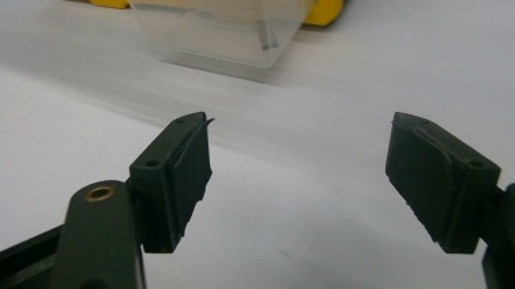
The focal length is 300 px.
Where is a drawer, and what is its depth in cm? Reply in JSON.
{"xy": [218, 14], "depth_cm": 19.3}
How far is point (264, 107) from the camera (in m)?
0.21
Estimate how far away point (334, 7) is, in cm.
25.4
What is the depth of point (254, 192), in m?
0.16
